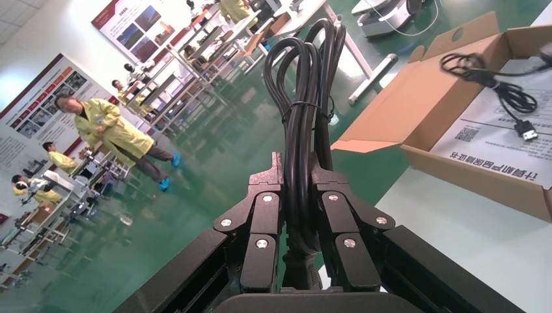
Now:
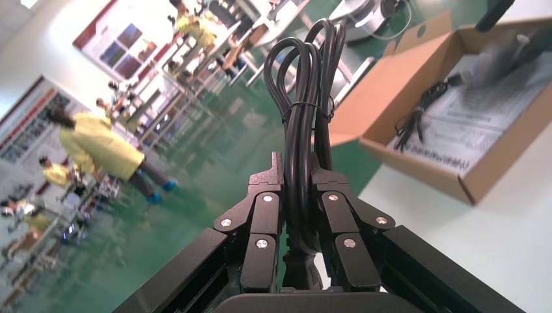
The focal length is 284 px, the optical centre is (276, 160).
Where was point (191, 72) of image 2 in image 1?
[207, 58]
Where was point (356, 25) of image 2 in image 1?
[380, 19]
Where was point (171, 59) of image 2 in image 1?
[188, 44]
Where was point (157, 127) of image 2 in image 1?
[169, 111]
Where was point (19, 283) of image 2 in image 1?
[29, 253]
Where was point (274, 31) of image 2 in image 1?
[296, 21]
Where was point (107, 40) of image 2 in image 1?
[126, 22]
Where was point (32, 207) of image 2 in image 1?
[45, 181]
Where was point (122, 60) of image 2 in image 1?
[138, 42]
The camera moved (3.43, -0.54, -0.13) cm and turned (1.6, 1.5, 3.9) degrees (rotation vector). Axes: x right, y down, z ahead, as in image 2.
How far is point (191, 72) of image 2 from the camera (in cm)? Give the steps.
Same point in image 1: (207, 58)
Lens distortion: small
Without the rotation = (207, 58) rotated by (-1.6, -1.5, -3.9) degrees = (193, 71)
Shift in x = 193 - 191 = 2 px, too small to triangulate
Depth by eye ≈ 576.9 cm
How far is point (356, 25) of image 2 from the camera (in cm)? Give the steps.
Same point in image 1: (380, 19)
Lens distortion: small
Without the rotation = (380, 19) rotated by (-1.6, -1.5, -3.9) degrees = (361, 24)
Shift in x = 361 - 356 = 5 px, too small to triangulate
Depth by eye ≈ 206.2 cm
